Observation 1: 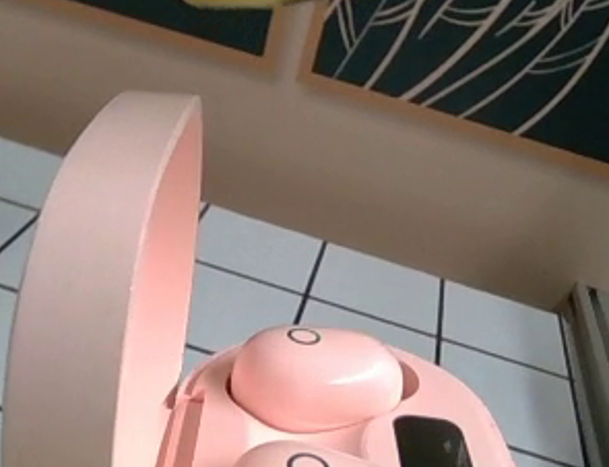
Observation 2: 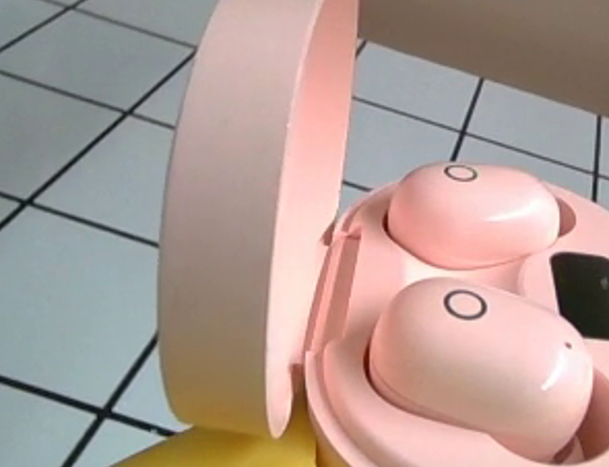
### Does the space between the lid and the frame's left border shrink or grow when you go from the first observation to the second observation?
grow

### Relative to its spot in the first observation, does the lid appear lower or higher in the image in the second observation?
higher

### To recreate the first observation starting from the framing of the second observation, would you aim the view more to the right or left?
right

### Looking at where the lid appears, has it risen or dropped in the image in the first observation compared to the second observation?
dropped

